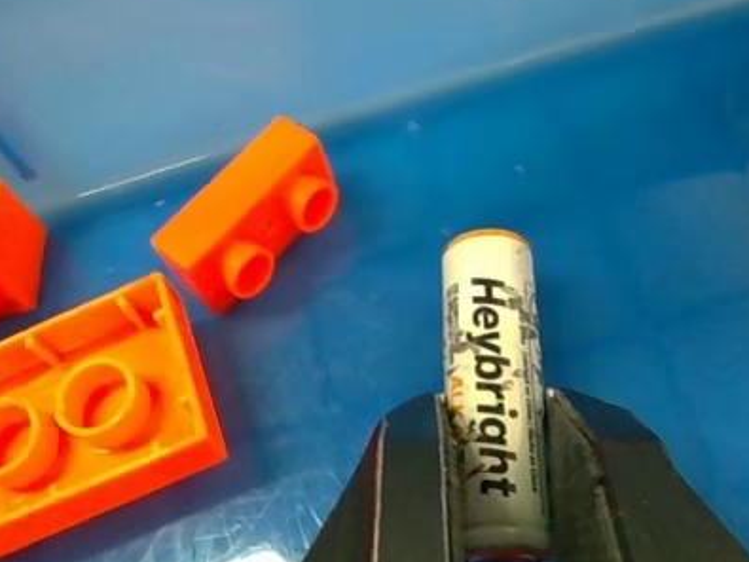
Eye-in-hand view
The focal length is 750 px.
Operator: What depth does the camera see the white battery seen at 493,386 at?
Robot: 9.9 cm
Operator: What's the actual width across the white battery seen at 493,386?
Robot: 1.3 cm
